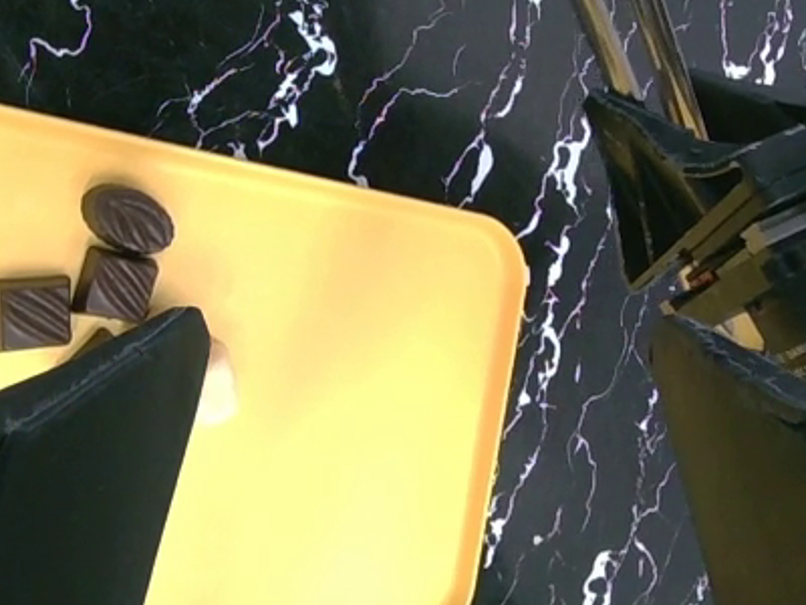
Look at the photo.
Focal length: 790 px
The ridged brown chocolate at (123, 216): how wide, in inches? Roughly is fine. Close to 1in.
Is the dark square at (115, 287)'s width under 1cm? No.
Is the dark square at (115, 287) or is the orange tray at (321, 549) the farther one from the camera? Farther: the orange tray
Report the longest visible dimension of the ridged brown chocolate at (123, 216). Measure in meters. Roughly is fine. It's 0.04m long.
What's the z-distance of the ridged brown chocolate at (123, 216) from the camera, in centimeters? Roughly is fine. Its depth is about 30cm.
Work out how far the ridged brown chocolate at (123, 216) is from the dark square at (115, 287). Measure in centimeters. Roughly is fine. I'd say 3cm.
